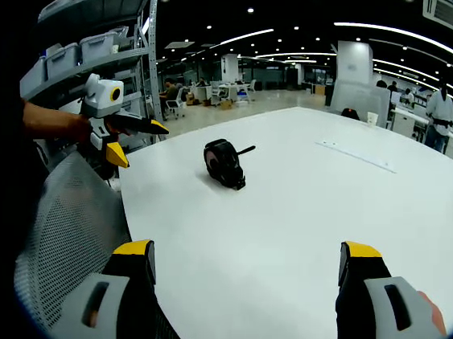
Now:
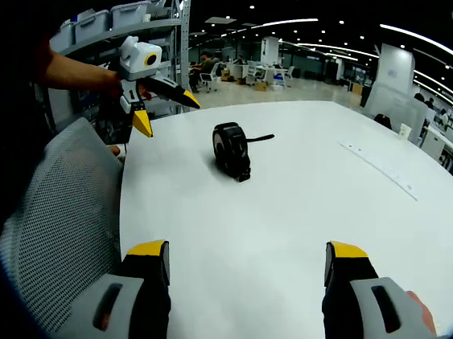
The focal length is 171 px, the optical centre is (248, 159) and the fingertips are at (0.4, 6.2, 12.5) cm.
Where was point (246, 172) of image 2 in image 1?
[241, 180]
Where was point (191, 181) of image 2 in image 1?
[192, 198]
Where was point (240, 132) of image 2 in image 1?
[230, 147]
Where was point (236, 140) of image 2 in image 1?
[229, 153]
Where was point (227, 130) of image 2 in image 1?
[218, 146]
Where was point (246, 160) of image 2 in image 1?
[239, 170]
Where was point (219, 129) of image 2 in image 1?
[210, 147]
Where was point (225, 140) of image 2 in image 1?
[219, 155]
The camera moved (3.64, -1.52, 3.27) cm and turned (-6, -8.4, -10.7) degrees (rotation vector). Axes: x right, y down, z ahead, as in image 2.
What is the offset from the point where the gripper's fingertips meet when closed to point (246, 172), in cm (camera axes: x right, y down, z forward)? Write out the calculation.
Match in image 1: (241, 180)
Lens distortion: small
Corrected for the turn = (241, 180) rotated by (6, 8.4, 10.7) degrees = (264, 163)
Disparity in x = 264 - 246 = 18 px
Pixels from centre = 264 - 248 = 16 px
Depth = (focal length · move right - pixels from centre · move ahead) / disparity = (171 · 3.64 - 16 · 3.27) / 18 = (622.44 - 52.32) / 18 = 570.12 / 18 = 31.7 cm
Right of the camera = (x - centre x) · depth / focal length = (246 - 248) · 31.7 / 171 = -0.4 cm
Down from the camera = (y - centre y) · depth / focal length = (172 - 159) · 31.7 / 171 = 2.4 cm
From the fingertips = (right, down, depth) - fingertips = (-0.4, 2.4, 31.7) - (0.4, 6.2, 12.5) = (-0.8, -3.8, 19.2) cm
Is that point where the fingertips would close? no
